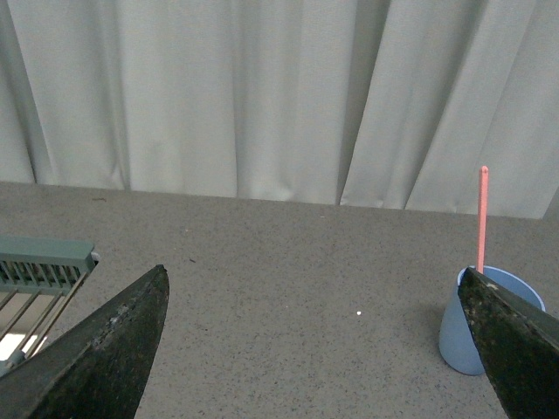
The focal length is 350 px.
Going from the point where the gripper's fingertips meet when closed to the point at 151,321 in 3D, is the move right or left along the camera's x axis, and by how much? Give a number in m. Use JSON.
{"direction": "left", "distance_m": 0.041}

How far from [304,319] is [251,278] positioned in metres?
0.099

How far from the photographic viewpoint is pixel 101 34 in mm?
538

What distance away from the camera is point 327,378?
374 millimetres

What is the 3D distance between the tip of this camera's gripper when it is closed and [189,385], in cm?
31.6

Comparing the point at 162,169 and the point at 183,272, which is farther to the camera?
the point at 162,169

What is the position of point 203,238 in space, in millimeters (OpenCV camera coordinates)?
(-120, 39, 559)

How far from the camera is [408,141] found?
0.603m

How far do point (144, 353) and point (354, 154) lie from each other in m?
0.564

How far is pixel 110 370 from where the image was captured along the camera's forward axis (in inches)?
2.81

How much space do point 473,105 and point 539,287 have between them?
29.4 centimetres

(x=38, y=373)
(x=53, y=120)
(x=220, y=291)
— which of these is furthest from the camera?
(x=53, y=120)

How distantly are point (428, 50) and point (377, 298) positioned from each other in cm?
37.8

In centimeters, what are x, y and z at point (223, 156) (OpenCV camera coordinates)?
(-10.0, -10.4, 62.6)

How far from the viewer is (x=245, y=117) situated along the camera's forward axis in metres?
0.594

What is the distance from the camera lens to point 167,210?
0.619 m

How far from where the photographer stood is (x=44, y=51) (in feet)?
1.744

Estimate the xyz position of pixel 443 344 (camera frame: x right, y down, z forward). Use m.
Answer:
(0.190, 0.150, 0.398)

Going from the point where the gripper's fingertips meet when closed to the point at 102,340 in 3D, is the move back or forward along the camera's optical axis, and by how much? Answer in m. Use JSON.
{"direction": "back", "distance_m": 0.033}

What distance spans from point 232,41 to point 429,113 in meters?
0.337

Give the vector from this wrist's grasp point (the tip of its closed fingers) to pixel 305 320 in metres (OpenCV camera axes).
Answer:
(0.024, 0.112, 0.334)

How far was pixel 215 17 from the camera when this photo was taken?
0.504m

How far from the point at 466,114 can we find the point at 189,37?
45.0 cm

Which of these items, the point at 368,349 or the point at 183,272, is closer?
the point at 368,349

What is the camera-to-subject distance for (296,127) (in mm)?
593

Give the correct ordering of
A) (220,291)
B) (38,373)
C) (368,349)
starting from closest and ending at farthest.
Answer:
(38,373)
(368,349)
(220,291)

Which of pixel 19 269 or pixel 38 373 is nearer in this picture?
pixel 38 373
